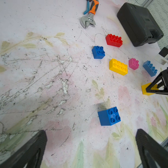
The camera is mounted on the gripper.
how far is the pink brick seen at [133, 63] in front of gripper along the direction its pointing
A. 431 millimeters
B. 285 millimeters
B. 285 millimeters
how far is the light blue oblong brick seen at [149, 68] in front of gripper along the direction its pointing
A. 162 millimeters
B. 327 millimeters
B. 327 millimeters
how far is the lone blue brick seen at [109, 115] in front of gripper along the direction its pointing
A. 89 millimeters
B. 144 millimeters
A. 89 millimeters
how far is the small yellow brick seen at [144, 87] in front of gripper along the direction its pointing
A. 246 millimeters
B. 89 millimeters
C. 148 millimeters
A. 246 millimeters
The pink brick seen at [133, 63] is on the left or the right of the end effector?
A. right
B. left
A. right
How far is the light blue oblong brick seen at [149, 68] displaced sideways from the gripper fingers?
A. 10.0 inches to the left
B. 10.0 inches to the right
B. 10.0 inches to the right
